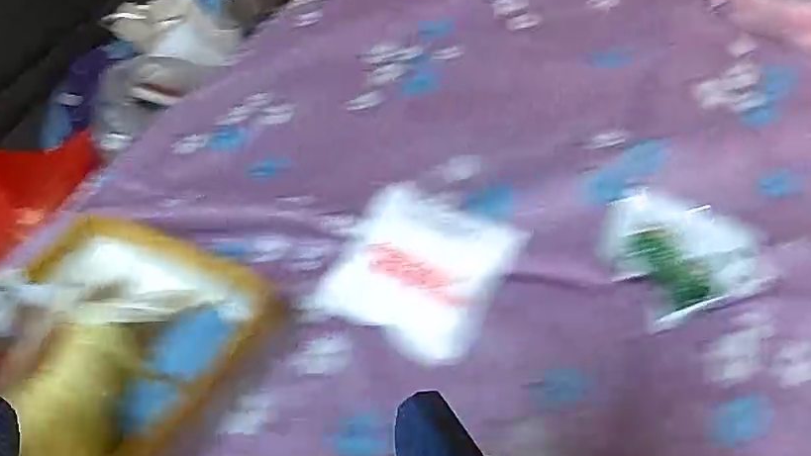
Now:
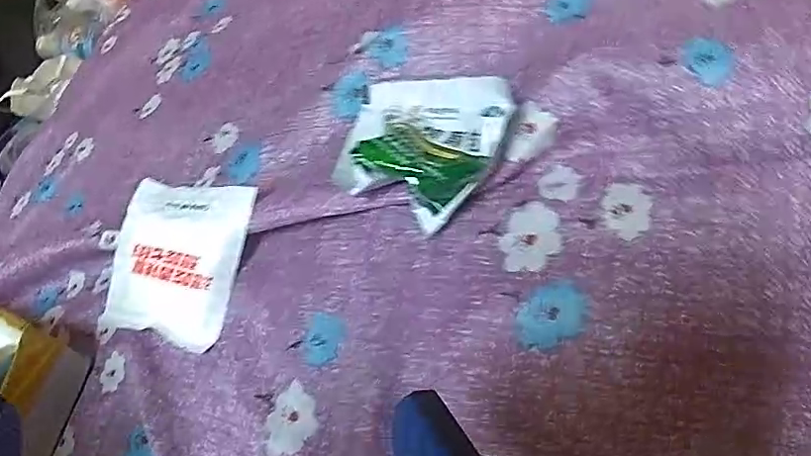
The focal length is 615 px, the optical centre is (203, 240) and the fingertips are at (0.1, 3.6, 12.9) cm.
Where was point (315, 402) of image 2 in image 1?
[546, 440]
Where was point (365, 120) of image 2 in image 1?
[628, 216]
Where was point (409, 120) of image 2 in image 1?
[666, 233]
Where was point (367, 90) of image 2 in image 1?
[625, 189]
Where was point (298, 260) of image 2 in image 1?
[548, 313]
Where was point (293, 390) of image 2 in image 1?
[529, 424]
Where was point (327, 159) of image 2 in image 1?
[585, 235]
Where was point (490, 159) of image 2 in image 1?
[718, 290]
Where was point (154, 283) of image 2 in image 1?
[396, 285]
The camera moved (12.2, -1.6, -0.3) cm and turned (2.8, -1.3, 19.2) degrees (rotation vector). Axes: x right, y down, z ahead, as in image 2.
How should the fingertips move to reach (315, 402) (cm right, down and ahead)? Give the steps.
Same point in image 1: (546, 440)
Lens distortion: too large to triangulate
Estimated depth ≈ 19.8 cm
Right of the camera ≈ 3.7 cm
Down from the camera ≈ 5.4 cm
Offset = (right, down, depth) - fingertips = (3.7, 5.4, 19.8) - (0.1, 3.6, 12.9) = (3.6, 1.8, 6.9) cm
Would the fingertips close on that exact spot? no
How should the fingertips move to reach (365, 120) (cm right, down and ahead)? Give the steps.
Same point in image 1: (628, 216)
Lens distortion: too large to triangulate
Estimated depth ≈ 23.5 cm
Right of the camera ≈ 6.4 cm
Down from the camera ≈ -4.8 cm
Offset = (right, down, depth) - fingertips = (6.4, -4.8, 23.5) - (0.1, 3.6, 12.9) = (6.3, -8.4, 10.6) cm
Would the fingertips close on that exact spot? no
